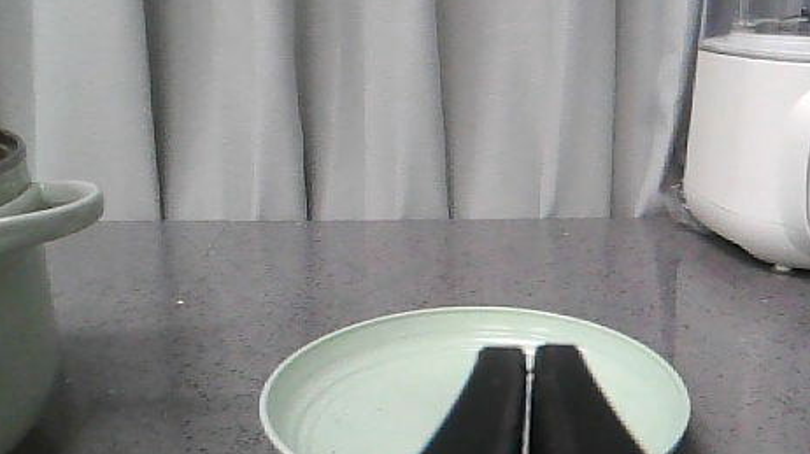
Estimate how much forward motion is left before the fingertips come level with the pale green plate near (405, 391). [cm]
~28.7 centimeters
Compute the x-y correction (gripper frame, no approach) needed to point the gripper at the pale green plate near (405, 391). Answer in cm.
left by 6.4 centimeters, then down by 19.1 centimeters
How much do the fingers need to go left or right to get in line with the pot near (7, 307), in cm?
left by 21.1 centimeters
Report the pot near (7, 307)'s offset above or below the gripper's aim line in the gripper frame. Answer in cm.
down by 10.1 centimeters
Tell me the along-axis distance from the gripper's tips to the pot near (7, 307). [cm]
~21.5 centimeters
